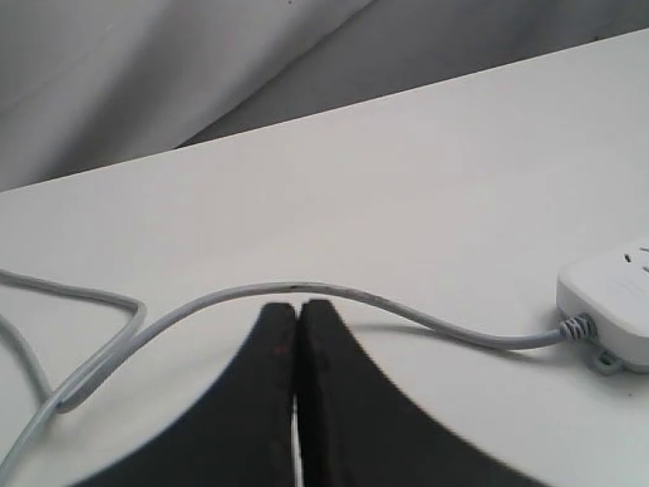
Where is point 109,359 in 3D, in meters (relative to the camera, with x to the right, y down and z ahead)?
(-0.134, 0.072, 0.386)

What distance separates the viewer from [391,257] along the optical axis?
44.5 cm

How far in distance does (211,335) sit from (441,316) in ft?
0.48

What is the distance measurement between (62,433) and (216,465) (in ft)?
1.10

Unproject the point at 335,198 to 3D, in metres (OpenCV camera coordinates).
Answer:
(0.010, -0.038, 0.525)

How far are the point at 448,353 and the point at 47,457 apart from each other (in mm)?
232

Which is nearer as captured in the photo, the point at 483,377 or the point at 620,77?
the point at 483,377

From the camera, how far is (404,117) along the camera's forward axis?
0.64m

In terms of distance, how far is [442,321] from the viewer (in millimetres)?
376

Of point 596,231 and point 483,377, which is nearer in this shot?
point 483,377

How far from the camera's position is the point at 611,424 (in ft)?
1.02

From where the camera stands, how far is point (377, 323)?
0.39 m

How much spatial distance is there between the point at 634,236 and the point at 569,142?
14.5 cm

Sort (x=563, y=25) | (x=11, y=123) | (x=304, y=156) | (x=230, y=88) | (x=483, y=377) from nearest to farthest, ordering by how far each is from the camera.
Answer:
(x=483, y=377) → (x=304, y=156) → (x=11, y=123) → (x=230, y=88) → (x=563, y=25)

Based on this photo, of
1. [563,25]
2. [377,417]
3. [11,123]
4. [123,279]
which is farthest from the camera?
[563,25]

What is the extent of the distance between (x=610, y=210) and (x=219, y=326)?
0.28m

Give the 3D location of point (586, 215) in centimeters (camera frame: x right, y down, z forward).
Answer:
(18.5, -2.1, 45.0)

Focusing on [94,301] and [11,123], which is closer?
[94,301]

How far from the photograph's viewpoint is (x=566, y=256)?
0.42 meters

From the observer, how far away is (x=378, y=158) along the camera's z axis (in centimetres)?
57.2

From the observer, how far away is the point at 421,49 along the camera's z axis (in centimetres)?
98.2

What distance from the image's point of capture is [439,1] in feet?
3.11

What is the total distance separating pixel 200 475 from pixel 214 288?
39.3 cm
